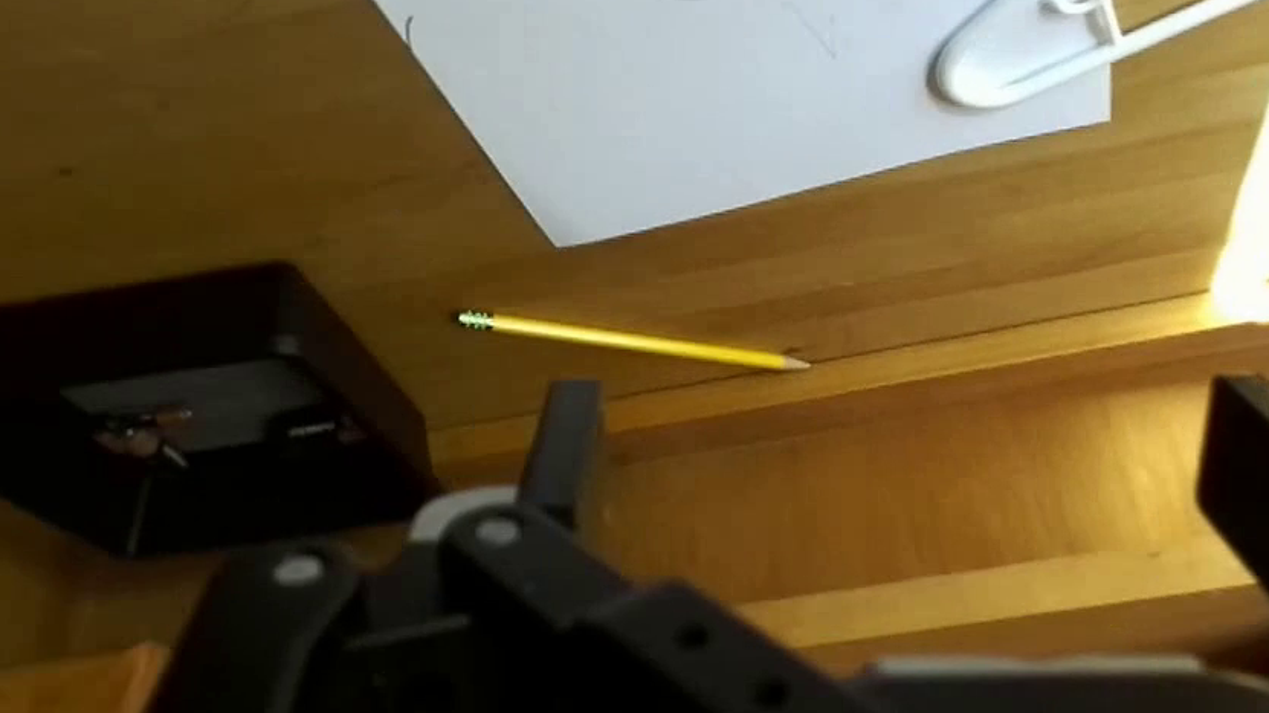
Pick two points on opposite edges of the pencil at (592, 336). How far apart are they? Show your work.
Actual size ~ 17.9 cm
Edges: (455, 317), (812, 367)
Size in the image = sqrt((812 - 455)**2 + (367 - 317)**2) = 360 px
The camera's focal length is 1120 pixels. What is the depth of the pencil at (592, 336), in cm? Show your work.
Depth = focal length * actual size / size in the image = 1120 * 17.9 / 360 = 55.7 cm
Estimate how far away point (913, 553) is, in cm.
54.9
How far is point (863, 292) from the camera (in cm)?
51.1
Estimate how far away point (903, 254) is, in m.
0.49
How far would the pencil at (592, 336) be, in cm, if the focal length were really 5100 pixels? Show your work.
Depth = focal length * actual size / size in the image = 5100 * 17.9 / 360 = 253.6 cm
